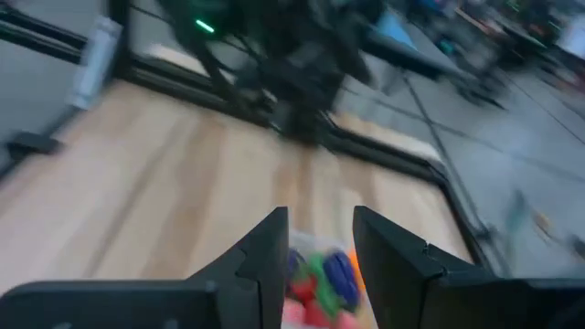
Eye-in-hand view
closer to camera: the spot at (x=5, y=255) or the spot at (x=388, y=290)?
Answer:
spot at (x=388, y=290)
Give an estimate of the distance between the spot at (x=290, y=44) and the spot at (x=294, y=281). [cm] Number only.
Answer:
26.4
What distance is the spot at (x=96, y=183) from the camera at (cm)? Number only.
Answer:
39.2
